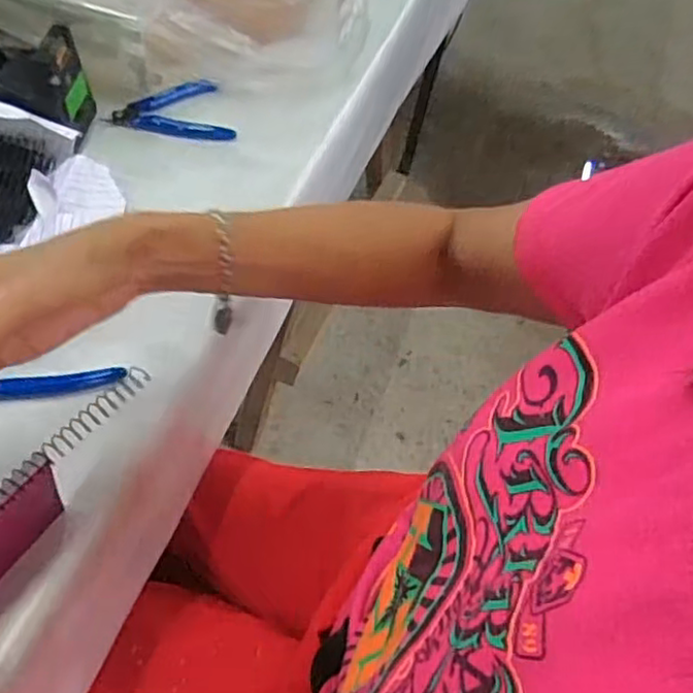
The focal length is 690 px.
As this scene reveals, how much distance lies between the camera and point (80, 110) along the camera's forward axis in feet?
2.03

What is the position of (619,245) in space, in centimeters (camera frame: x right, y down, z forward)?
(12.5, -4.6, 31.5)

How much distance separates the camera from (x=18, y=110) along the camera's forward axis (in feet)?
1.81

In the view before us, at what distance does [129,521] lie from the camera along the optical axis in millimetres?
492

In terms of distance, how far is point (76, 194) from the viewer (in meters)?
0.55

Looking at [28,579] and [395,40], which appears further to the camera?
[395,40]

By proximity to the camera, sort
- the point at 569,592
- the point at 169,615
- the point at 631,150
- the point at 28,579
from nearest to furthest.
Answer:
the point at 569,592
the point at 28,579
the point at 169,615
the point at 631,150

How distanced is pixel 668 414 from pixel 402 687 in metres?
0.16

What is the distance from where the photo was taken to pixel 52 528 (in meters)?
0.42

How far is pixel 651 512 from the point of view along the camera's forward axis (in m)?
0.23

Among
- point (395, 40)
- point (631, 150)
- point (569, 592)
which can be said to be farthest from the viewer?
point (631, 150)

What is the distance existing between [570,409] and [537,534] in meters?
0.06

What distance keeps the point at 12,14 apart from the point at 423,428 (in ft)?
3.27

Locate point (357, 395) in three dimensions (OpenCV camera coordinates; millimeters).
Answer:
(22, 97, 1370)

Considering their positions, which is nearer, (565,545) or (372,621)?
(565,545)

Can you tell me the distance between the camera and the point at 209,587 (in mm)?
660

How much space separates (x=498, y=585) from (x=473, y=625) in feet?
0.06

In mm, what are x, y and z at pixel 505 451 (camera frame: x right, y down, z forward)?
(75, 49, 323)

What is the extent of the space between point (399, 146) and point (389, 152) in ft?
0.08

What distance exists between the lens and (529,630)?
245mm

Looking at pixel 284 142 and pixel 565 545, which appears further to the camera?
pixel 284 142

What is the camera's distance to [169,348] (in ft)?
1.66

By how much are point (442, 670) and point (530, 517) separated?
0.236ft
